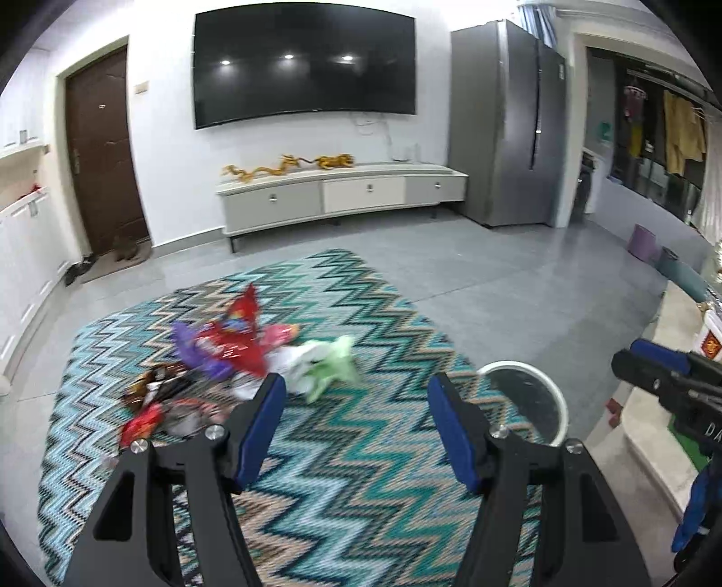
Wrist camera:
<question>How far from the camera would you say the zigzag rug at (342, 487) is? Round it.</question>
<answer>19 cm</answer>
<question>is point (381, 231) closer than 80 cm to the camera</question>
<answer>No</answer>
